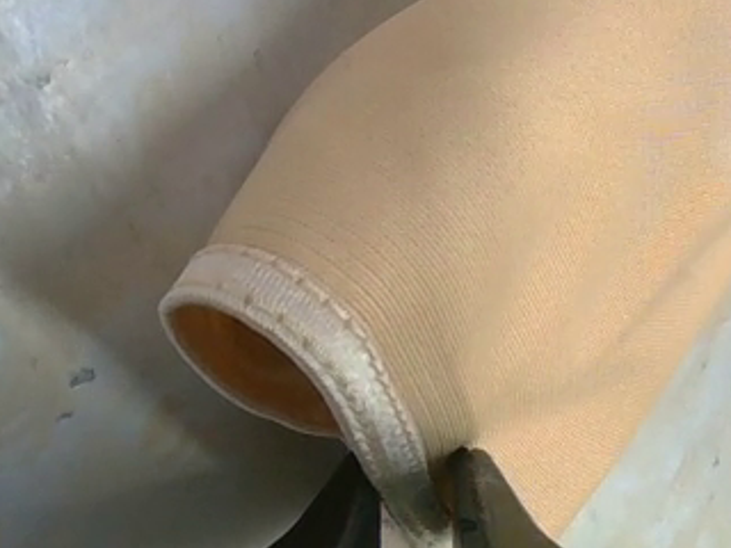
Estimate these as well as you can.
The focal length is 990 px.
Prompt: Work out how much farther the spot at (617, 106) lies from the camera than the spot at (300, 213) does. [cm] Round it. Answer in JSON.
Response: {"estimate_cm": 3}

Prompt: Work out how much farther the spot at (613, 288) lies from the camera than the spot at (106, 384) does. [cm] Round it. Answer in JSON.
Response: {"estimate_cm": 4}

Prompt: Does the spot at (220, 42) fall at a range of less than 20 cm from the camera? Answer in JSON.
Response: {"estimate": true}

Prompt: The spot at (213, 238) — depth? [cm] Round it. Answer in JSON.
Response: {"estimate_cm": 12}

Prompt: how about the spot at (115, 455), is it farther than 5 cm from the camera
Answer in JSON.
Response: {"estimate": true}

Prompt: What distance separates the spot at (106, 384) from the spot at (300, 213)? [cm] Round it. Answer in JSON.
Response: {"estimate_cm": 3}

